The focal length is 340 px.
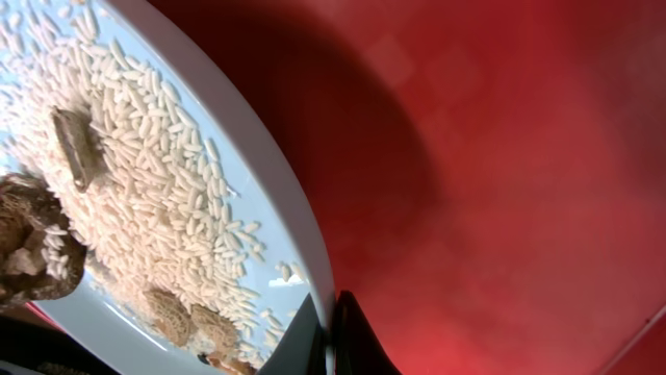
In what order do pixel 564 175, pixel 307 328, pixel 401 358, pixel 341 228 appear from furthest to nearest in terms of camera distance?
pixel 401 358 > pixel 341 228 > pixel 564 175 > pixel 307 328

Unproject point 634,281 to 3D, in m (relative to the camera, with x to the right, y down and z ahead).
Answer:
(0.095, 0.030, 0.106)

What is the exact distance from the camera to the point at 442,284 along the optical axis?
0.13 meters

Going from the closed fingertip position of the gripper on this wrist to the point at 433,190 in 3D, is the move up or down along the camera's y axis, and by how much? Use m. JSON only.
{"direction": "up", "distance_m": 0.033}

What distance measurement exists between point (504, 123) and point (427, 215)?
0.04 m

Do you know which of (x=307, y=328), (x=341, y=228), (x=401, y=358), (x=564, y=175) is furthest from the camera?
(x=401, y=358)

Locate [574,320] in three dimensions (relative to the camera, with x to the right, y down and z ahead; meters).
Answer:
(0.086, 0.047, 0.119)

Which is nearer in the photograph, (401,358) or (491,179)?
(491,179)

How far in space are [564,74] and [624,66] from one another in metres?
0.01

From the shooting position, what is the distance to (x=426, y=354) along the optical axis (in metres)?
0.15

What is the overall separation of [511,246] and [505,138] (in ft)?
0.13

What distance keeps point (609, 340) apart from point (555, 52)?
0.348ft

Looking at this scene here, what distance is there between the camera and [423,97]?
9.3cm

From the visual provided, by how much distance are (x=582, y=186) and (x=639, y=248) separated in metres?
0.03

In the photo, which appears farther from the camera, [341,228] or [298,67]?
[341,228]

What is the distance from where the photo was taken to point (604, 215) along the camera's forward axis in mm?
97

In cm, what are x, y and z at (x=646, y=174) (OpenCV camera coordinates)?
(8.3, -0.4, 8.9)

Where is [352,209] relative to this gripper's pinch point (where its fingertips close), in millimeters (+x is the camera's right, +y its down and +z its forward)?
(8, -26, 23)

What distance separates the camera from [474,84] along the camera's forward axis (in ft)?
0.29

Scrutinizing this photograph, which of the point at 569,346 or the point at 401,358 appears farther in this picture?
the point at 401,358

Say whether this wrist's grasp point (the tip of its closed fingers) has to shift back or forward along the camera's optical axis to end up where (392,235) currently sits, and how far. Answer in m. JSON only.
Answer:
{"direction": "forward", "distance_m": 0.025}

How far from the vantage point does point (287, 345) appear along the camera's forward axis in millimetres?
64

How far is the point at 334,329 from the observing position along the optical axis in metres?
0.08

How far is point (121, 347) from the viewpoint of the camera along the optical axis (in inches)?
6.47

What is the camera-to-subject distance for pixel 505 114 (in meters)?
0.09

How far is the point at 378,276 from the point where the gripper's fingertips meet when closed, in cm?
4.0

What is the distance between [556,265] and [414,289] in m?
0.05
